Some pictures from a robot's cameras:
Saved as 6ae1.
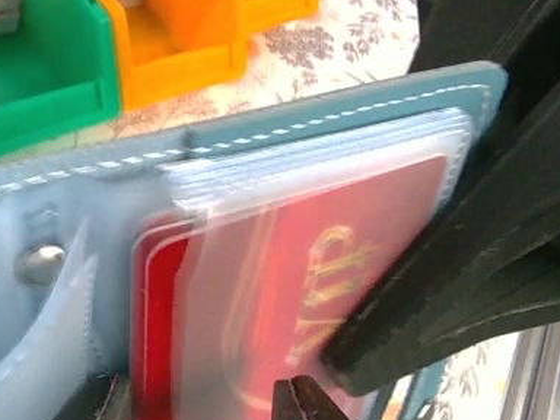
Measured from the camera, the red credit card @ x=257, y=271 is 9.1 cm away.
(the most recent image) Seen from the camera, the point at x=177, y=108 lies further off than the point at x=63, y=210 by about 40.4 cm.
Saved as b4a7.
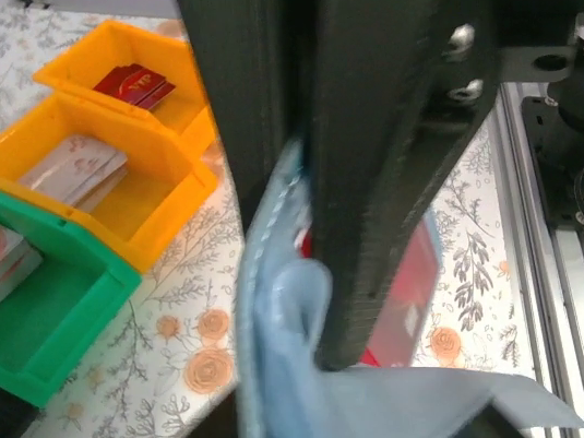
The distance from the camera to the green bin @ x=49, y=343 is 37.3 cm.
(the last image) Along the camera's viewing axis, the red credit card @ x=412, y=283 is 14.6 cm out.
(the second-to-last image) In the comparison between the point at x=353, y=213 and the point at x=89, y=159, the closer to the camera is the point at x=89, y=159.
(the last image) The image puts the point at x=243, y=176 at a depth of 8.6 cm.
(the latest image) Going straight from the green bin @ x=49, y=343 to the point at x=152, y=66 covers 34.5 cm.
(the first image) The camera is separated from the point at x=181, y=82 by 45.0 cm.
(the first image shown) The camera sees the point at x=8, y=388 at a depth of 7.6 cm.
